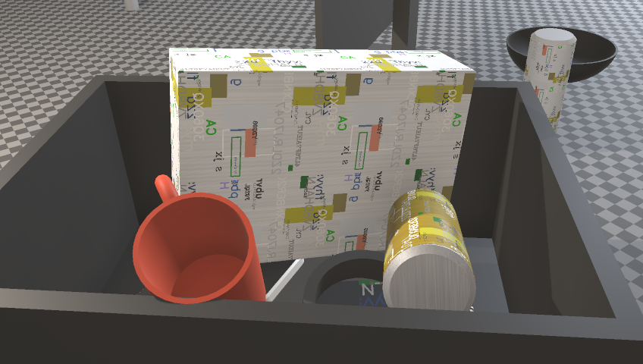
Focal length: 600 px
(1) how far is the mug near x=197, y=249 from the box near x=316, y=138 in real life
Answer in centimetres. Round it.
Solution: Looks like 11 cm.
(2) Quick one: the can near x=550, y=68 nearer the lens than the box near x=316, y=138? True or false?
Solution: False
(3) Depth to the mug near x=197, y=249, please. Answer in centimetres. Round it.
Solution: That's 40 cm.
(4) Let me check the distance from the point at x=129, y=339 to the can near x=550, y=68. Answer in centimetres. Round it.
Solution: I get 60 cm.
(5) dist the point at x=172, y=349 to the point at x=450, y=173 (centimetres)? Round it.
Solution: I'd say 26 cm.
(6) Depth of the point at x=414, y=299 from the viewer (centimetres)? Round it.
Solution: Maybe 34 cm.
